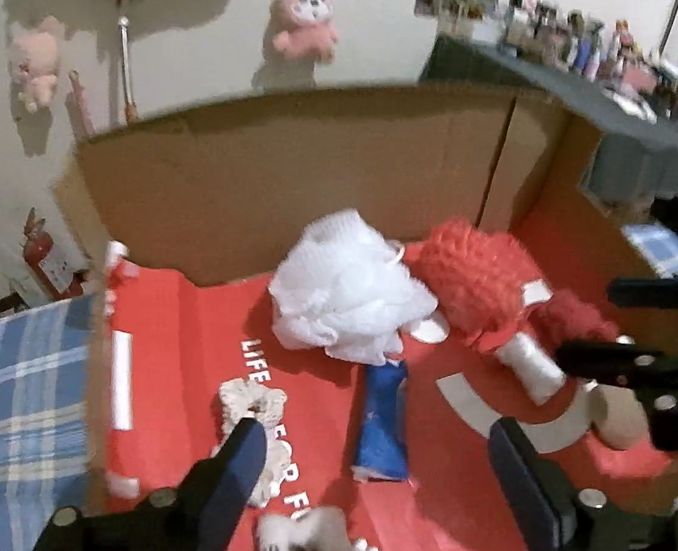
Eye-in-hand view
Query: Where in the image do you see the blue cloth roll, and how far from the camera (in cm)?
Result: 385,421, 18.6 cm
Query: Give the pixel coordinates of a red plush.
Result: 578,317
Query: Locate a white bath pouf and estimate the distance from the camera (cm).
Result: 350,286, 19.2 cm
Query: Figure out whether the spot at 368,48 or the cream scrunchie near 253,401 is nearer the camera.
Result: the cream scrunchie near 253,401
